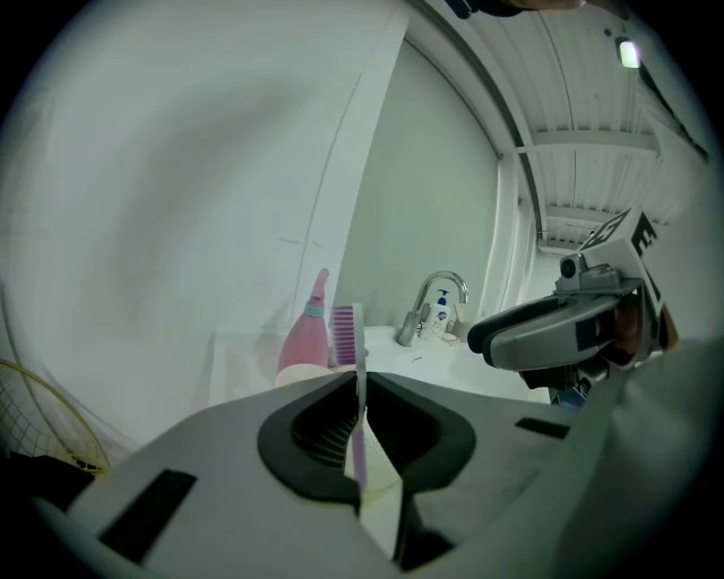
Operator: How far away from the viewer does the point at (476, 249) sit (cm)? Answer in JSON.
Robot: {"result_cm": 118.8}
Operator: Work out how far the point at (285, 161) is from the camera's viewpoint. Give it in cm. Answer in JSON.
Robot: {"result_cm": 28.9}
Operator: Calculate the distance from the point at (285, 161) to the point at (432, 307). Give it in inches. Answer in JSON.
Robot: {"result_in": 24.6}
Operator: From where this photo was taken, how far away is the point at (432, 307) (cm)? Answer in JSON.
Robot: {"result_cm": 60.6}
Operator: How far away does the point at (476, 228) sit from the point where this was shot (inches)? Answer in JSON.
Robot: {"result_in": 44.6}
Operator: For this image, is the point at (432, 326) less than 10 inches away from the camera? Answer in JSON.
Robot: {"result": false}
